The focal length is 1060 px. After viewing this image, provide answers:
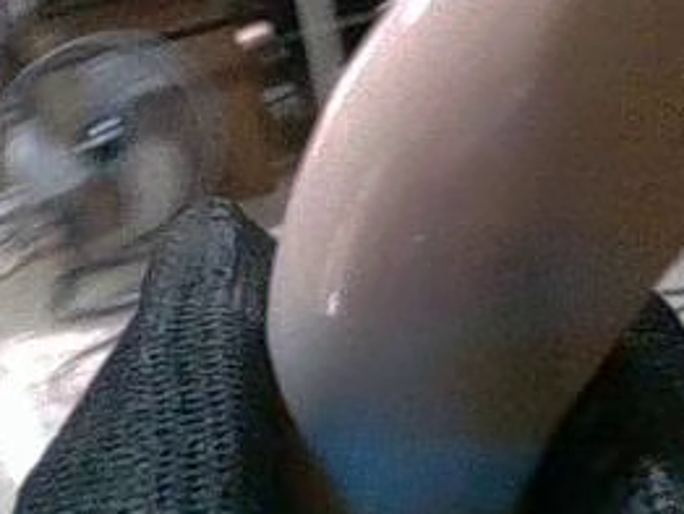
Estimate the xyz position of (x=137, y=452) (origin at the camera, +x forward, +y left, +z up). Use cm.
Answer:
(6.1, 1.2, -1.1)

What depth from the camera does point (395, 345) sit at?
63mm

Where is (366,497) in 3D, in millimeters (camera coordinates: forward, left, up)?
(69, -1, -15)

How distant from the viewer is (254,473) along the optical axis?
0.203 ft

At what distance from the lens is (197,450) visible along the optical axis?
0.061 m

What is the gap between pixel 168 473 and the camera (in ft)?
0.196

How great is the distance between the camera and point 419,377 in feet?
0.209

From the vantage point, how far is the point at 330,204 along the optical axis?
0.210ft

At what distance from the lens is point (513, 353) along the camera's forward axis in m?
0.063

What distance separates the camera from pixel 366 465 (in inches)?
2.66

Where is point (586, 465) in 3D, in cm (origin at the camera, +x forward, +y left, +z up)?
(6.6, -1.5, -1.3)

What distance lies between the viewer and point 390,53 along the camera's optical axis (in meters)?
0.062
